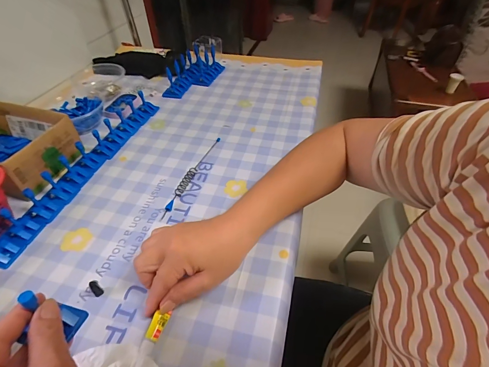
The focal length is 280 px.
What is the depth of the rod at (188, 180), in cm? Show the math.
Edge pixels: (218, 137), (160, 220)
Physical size ≈ 16.1 cm
Size in pixels = √((218 − 160)² + (220 − 137)²) = 101 px
Depth = focal length × physical size ÷ size in pixels = 280 × 16.1 ÷ 101 = 44.6 cm
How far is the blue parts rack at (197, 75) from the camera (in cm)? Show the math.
Edge pixels: (162, 96), (223, 65)
Physical size ≈ 16.2 cm
Size in pixels = √((223 − 162)² + (96 − 65)²) = 68 px
Depth = focal length × physical size ÷ size in pixels = 280 × 16.2 ÷ 68 = 66.7 cm
